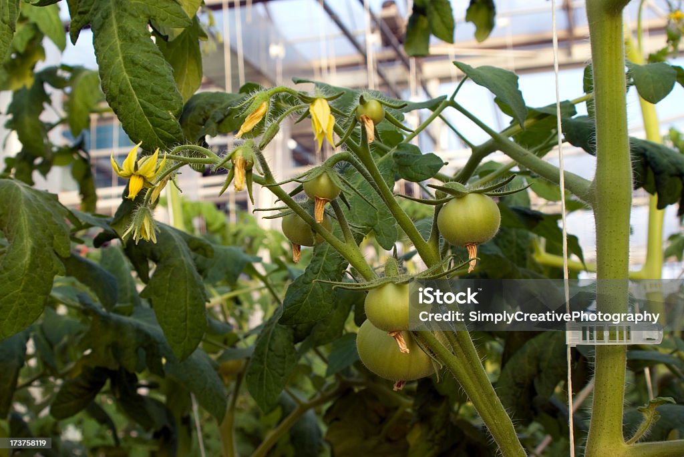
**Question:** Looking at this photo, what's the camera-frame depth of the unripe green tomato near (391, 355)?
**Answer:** 391 millimetres

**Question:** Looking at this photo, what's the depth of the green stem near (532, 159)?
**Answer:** 489 millimetres

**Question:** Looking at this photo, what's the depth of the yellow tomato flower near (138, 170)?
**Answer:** 384 millimetres

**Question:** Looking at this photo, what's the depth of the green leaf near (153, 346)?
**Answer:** 614 millimetres

